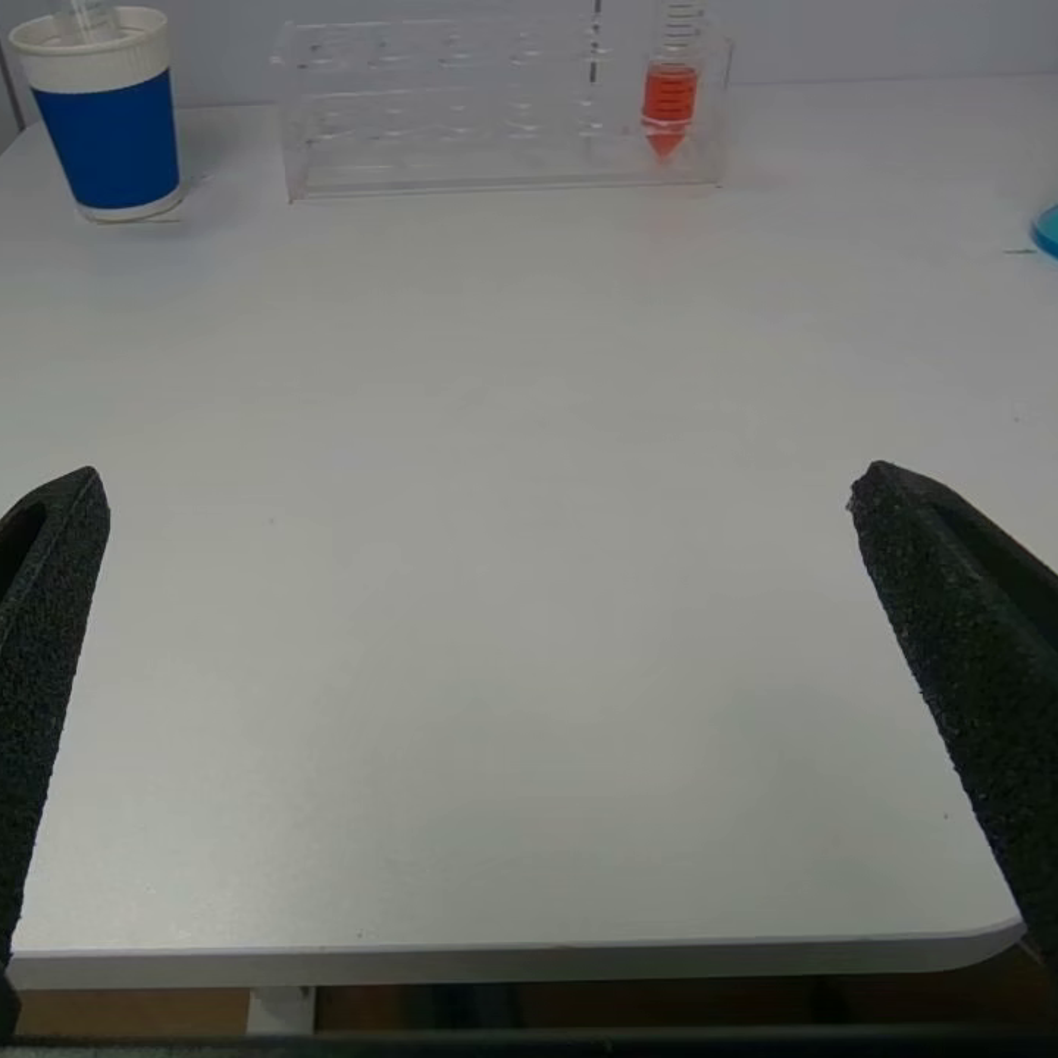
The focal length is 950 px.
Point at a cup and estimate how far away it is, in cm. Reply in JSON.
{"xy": [103, 71], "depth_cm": 46.5}
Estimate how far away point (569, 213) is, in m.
0.51
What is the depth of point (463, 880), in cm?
22.9
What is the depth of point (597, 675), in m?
0.27
